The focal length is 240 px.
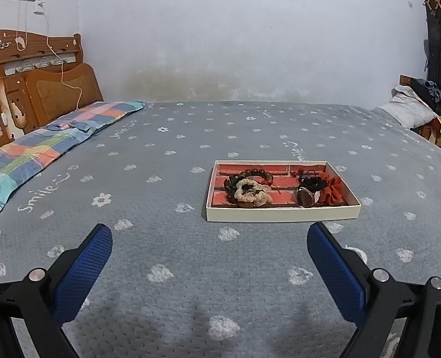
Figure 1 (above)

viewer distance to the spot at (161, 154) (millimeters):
798
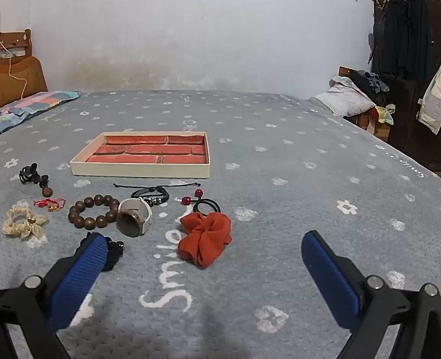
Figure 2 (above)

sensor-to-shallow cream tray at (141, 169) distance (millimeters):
496
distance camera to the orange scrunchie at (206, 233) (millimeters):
285
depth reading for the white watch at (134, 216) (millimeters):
322
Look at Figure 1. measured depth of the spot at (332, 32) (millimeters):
1406
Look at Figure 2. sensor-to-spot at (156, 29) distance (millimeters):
1454
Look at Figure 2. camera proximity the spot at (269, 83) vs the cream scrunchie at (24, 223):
cream scrunchie at (24, 223)
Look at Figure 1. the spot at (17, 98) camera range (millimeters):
812
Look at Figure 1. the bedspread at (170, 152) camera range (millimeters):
815
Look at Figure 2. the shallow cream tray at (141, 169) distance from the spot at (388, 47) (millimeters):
2176
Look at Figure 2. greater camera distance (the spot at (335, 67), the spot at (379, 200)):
spot at (335, 67)
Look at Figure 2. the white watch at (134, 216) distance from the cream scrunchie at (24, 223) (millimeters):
193
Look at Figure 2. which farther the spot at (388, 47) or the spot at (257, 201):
spot at (388, 47)
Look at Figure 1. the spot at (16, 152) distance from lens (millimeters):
645
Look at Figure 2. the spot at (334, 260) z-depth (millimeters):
87
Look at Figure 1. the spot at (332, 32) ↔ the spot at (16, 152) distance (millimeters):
2074
